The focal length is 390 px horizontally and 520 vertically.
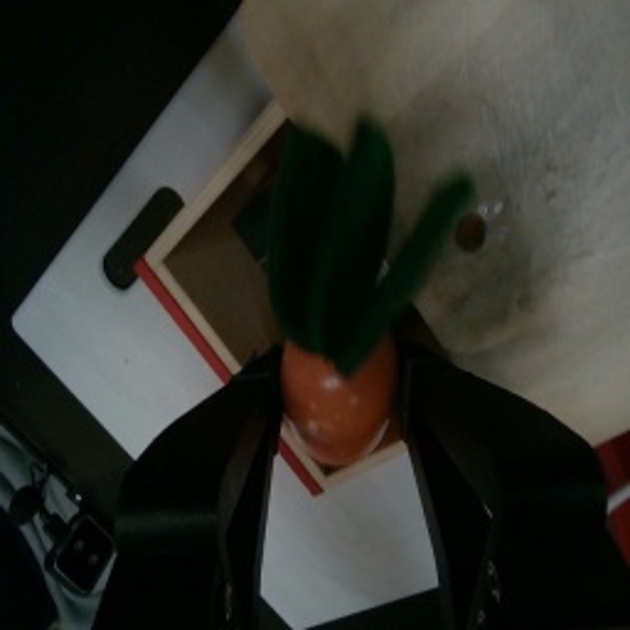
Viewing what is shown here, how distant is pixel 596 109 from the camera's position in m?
0.091

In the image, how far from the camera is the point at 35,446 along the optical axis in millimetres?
356

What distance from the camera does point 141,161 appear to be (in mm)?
228

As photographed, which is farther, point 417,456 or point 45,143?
point 45,143

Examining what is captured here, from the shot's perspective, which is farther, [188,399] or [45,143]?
[188,399]

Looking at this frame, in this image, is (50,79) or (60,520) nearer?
(50,79)

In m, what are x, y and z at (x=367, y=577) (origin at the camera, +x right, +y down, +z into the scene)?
(0.047, 0.174, 0.341)

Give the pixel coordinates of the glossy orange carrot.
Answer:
(338,394)

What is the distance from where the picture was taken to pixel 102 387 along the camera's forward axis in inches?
12.10

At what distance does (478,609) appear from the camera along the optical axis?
8.5cm

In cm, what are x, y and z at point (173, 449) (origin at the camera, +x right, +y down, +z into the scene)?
(-3.0, 2.1, 8.2)

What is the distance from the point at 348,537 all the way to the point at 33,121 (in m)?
0.319

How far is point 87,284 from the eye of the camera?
272 millimetres

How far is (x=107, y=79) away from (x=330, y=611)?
1.230 ft

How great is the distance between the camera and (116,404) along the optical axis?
12.24 inches

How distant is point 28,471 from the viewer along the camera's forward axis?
1.161 ft

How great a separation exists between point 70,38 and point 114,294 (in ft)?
0.391
